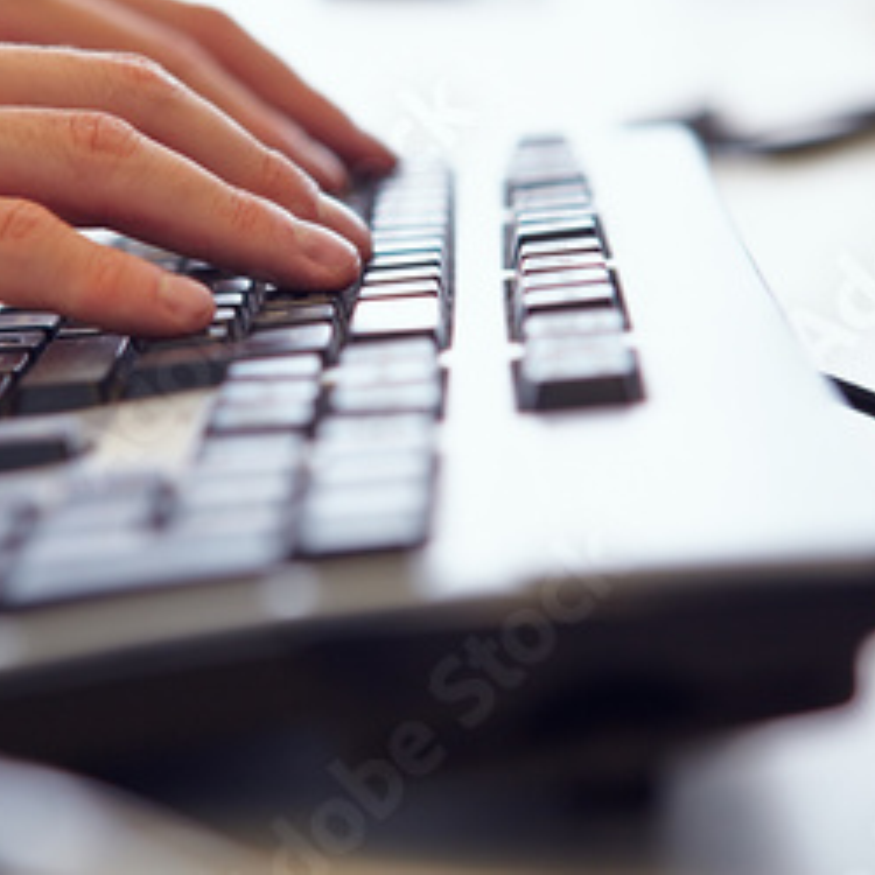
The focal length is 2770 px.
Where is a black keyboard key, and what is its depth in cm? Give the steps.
Location: (134, 565)
Edges: (8, 579), (285, 547)
Size in pixels = sqrt((285 - 8)^2 + (579 - 547)^2) = 279 px
Actual size: about 3.6 cm
Distance from the camera = focal length * actual size / size in pixels = 2770 * 3.6 / 279 = 35.7 cm
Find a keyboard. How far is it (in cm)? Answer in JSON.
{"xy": [362, 509], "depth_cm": 36.1}
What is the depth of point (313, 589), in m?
0.346
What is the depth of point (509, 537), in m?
0.358
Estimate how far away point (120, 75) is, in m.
0.552
